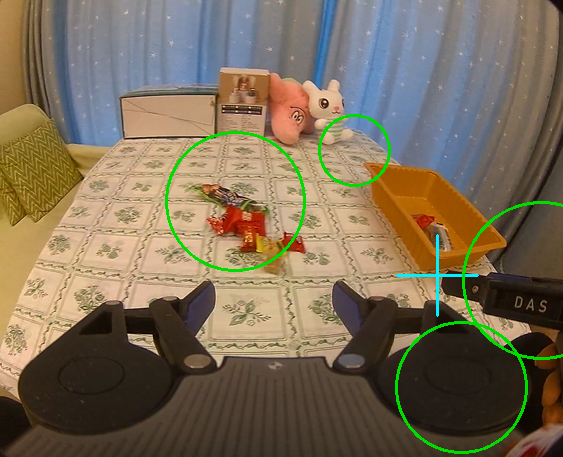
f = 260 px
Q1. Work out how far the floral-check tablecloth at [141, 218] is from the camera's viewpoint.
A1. ~39.2 centimeters

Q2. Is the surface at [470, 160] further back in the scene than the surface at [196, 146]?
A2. Yes

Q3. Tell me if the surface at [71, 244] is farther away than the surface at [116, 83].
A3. No

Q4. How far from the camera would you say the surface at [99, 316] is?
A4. ~7.4 centimeters

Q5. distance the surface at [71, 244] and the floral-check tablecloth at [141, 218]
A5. ~12.9 centimeters

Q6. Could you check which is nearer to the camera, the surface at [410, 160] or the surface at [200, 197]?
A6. The surface at [200, 197]

